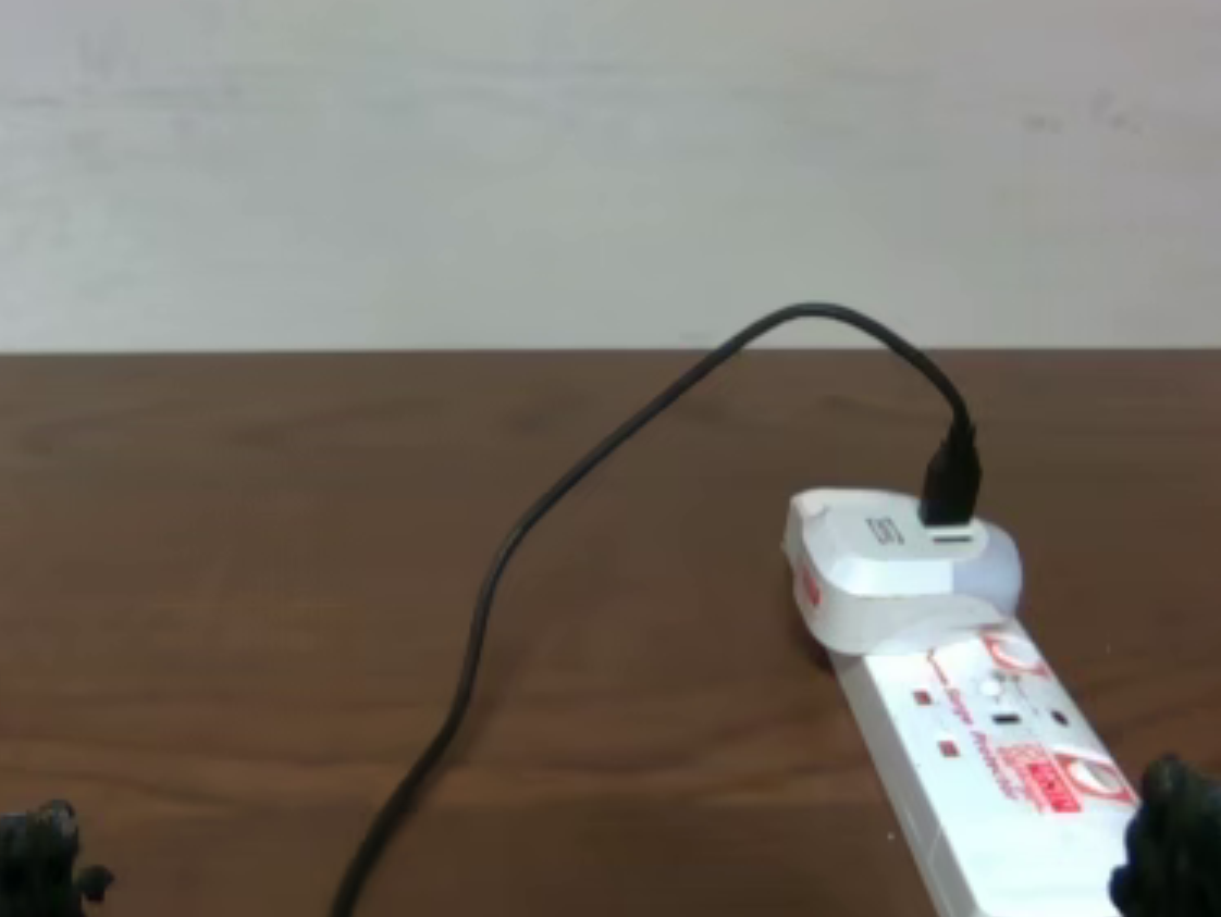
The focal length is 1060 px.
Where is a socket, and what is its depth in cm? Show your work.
Position in the image: (987, 739)
Endpoints: (904, 837), (1105, 751)
Apparent size = √((1105 - 904)² + (837 - 751)²) = 219 px
Real size ≈ 6.4 cm
Distance from the camera = focal length × real size / apparent size = 1060 × 6.4 / 219 = 31.0 cm
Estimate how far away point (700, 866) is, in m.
0.299
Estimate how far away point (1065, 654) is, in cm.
38.0
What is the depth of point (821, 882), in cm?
29.3
